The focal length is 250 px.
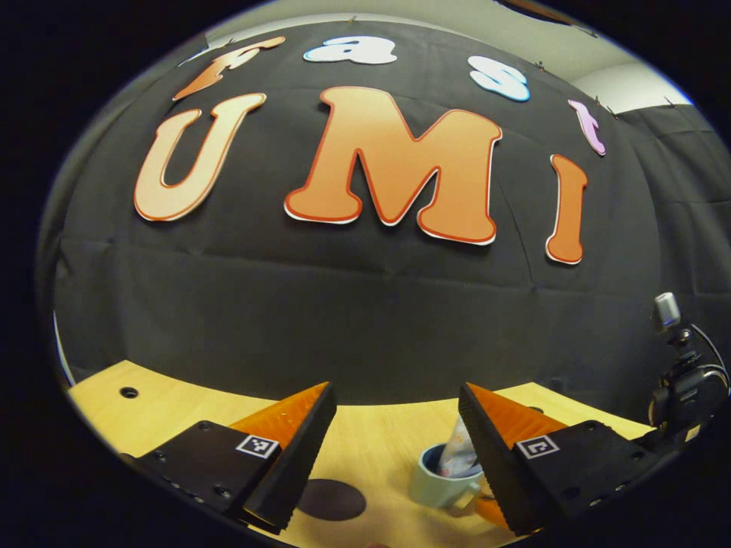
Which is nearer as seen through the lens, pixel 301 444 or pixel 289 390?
pixel 301 444

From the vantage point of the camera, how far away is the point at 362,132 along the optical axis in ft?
1.292

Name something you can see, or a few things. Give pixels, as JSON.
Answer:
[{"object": "cup", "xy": [438, 481]}]

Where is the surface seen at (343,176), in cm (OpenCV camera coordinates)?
(-4.4, -19.2, 39.5)

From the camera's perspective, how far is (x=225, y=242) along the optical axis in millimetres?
386

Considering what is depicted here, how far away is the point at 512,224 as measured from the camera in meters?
0.446

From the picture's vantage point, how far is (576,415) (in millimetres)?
345

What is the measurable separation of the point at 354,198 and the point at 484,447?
40.9cm

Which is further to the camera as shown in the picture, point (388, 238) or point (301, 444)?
point (388, 238)

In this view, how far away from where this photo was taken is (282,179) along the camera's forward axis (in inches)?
15.42

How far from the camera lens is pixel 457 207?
41.8cm

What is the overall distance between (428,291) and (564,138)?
0.738m

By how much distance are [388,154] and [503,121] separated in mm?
364

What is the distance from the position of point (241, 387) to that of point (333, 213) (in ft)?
1.400

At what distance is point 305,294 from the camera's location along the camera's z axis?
409mm

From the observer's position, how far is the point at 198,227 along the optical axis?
0.379 metres

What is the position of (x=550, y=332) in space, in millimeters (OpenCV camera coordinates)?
(479, 176, 488)
